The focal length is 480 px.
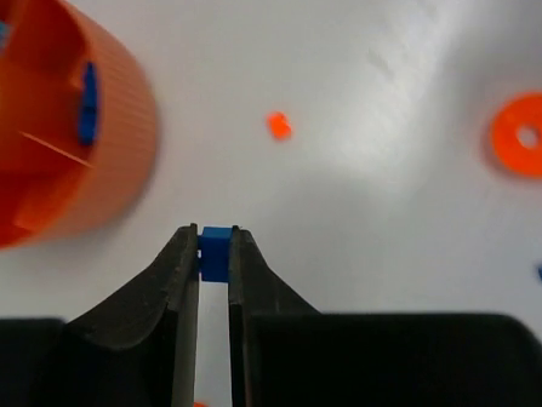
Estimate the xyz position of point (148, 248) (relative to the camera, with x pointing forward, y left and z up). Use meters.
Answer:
(0.324, 0.085, -0.031)

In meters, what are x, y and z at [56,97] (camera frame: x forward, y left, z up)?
(0.277, 0.130, 0.064)

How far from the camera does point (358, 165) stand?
0.993 ft

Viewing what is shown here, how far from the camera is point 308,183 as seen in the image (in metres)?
0.31

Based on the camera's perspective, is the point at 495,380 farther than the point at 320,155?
No

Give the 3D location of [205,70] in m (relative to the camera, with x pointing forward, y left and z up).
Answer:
(0.315, 0.044, 0.090)

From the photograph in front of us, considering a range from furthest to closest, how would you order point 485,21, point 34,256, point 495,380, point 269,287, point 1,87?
point 34,256 > point 485,21 > point 1,87 > point 269,287 > point 495,380

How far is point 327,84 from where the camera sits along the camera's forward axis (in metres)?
0.30

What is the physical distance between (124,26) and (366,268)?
23.3 cm

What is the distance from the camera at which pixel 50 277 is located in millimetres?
336

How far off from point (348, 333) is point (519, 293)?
11.71 inches

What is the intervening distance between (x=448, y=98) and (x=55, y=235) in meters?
0.25

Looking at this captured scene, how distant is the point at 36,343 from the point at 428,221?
11.34 inches

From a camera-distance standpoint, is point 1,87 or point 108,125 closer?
point 1,87

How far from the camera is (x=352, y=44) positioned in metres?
0.30

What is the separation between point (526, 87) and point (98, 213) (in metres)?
0.27

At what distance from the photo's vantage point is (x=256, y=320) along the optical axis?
0.04m

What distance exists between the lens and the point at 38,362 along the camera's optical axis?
0.03m

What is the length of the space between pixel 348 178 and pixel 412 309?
0.293 feet

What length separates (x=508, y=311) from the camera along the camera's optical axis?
293mm

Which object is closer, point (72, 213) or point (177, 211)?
point (72, 213)

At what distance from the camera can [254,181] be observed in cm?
31.3

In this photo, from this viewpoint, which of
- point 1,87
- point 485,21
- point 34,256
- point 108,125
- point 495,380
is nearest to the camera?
point 495,380
